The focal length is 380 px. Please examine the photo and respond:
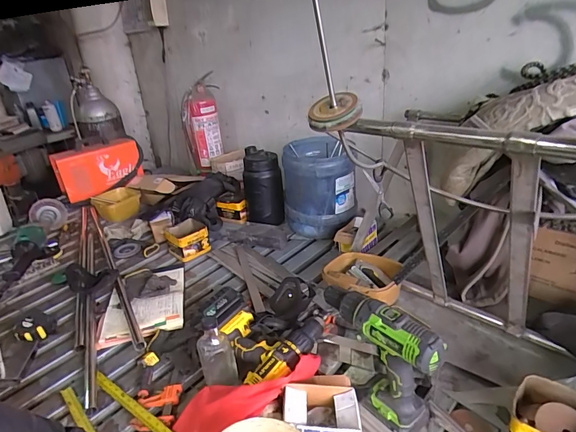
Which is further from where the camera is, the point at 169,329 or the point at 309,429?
the point at 169,329

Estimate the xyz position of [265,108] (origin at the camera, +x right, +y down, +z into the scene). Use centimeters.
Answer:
(-9.8, -46.1, 160.9)

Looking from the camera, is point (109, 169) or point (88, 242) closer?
point (88, 242)

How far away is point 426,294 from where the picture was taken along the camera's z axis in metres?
0.96

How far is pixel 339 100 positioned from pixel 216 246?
841 mm

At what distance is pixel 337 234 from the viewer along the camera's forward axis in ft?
3.82

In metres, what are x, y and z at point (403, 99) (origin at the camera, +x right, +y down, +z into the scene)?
(0.352, -0.356, 1.168)

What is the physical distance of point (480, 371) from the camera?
76.0cm

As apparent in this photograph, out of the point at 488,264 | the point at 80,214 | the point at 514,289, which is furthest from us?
the point at 80,214

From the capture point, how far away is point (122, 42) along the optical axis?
202.7cm

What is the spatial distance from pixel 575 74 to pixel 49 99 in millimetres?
2627

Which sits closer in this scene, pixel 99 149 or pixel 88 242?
pixel 88 242

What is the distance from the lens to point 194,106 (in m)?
1.54

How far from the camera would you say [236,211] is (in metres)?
1.39

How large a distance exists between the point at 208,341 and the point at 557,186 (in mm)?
704

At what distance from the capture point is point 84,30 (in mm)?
1857

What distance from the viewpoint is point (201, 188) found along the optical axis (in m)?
1.41

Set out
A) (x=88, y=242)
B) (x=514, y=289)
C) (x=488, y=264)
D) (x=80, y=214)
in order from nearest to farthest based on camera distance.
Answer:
(x=514, y=289) < (x=488, y=264) < (x=88, y=242) < (x=80, y=214)

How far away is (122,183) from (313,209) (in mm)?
1010

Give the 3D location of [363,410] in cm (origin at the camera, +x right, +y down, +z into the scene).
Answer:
(13.6, 35.0, 68.6)

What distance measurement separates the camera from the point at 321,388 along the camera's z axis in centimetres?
67.7

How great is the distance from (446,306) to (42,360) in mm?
971

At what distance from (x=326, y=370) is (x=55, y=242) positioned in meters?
1.12
